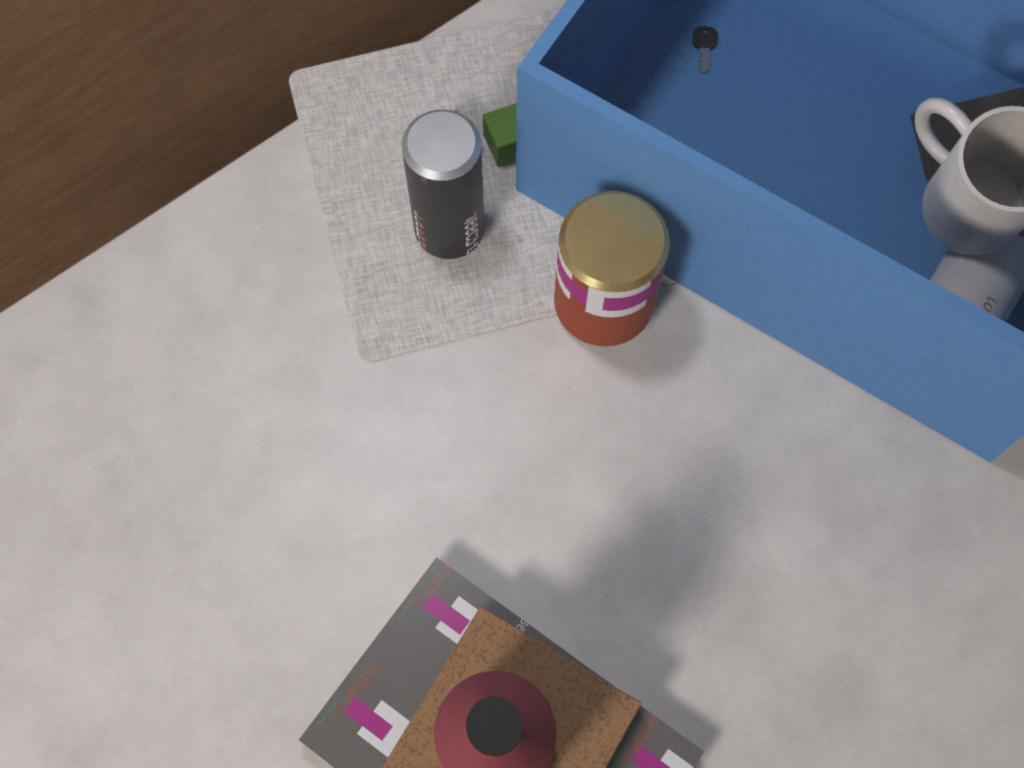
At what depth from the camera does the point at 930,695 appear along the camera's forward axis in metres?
0.909

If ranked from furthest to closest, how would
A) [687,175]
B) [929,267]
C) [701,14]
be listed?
1. [701,14]
2. [929,267]
3. [687,175]

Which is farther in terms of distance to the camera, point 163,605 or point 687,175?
point 163,605

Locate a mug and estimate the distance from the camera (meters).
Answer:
(985, 169), 0.953 meters

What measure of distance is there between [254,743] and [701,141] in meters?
0.550

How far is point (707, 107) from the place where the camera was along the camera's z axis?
3.448 feet

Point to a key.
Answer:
(704,45)

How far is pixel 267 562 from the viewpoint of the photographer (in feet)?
3.078

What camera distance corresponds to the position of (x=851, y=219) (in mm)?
1020

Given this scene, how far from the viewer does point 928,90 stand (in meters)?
1.056

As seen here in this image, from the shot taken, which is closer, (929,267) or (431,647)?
(431,647)

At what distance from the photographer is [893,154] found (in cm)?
103.8

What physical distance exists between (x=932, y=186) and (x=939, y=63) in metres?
0.187

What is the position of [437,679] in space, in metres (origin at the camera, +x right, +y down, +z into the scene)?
(-0.048, 0.190, 0.870)

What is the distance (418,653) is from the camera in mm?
899

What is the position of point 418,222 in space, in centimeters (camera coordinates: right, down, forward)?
(-6.7, -11.6, 96.8)

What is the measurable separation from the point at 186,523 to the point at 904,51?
2.163 ft

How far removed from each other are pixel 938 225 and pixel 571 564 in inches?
13.59

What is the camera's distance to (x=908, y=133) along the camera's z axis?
3.425 feet
